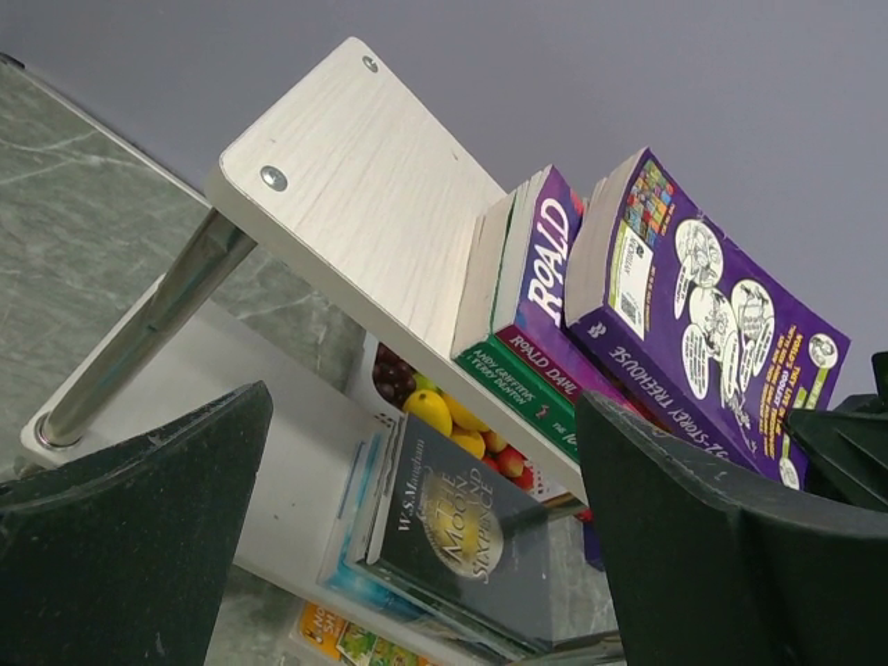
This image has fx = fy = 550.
How far laterally do the gripper fingers have to travel to be aligned with the purple book at 701,333 (cm)? Answer in a sentence.
The left-right offset of the purple book at 701,333 with respect to the end effector is 14.6 cm right.
Tell me the distance from the camera to the purple book at 701,333. In cm, please. Answer in a sentence.
The distance from the camera to the purple book at 701,333 comes out to 29.5 cm.
